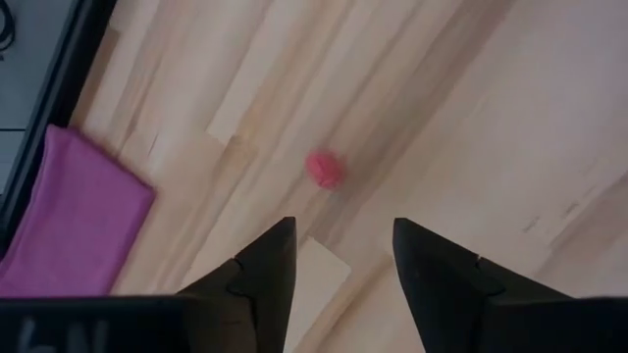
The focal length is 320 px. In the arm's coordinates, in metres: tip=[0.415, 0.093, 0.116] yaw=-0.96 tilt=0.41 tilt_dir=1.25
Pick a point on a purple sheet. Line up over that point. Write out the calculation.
Purple sheet: at (59, 216)
Where the gripper would land: (375, 202)
Error right in the picture ≈ -0.293 m
Error up in the picture ≈ -0.018 m
Picture right, in the arm's axes = (cos(yaw), sin(yaw)) = (cos(-0.96), sin(-0.96)) = (0.574, -0.819)
Picture up, in the arm's axes = (-sin(yaw), cos(yaw)) = (0.819, 0.574)
Move = error right · picture right + error up · picture up = -0.293 · (0.574, -0.819) + (-0.018) · (0.819, 0.574) = (-0.183, 0.230) m
Goal = tip + move = (0.415, 0.093) + (-0.183, 0.230) = (0.232, 0.323) m
Distance to move = √((-0.183)² + 0.230²) = 0.294 m
Lined up before moving (within 0.02 m)? 0.294 ≥ 0.02, so no
